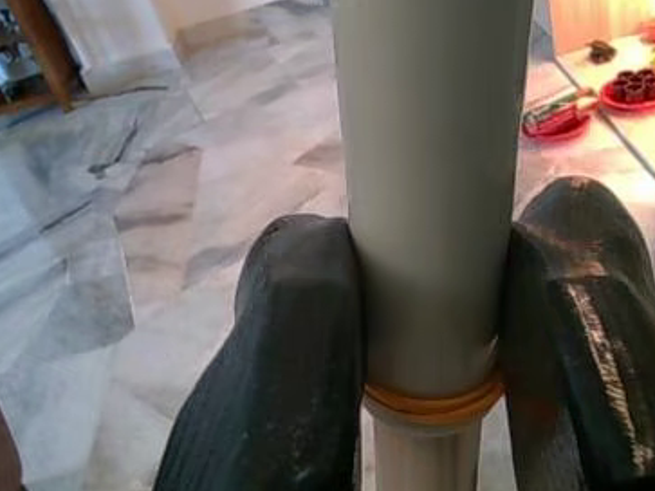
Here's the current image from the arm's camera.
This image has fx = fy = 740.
The distance from the camera to the grey broom handle at 432,49 is 72 mm.
The additional distance from the camera to the surface at 82,446, beyond the surface at 480,365, is 1075 mm.
Out of the surface at 381,385 and the surface at 143,369, closest to the camera is the surface at 381,385.
Of the two, the surface at 423,83 and the surface at 466,457, the one nearest the camera is the surface at 423,83.
The straight-line distance between the grey broom handle at 432,49 and the surface at 143,369 is 1268 mm.
From the viewpoint of this photo, the surface at 381,286 is 89 mm away.
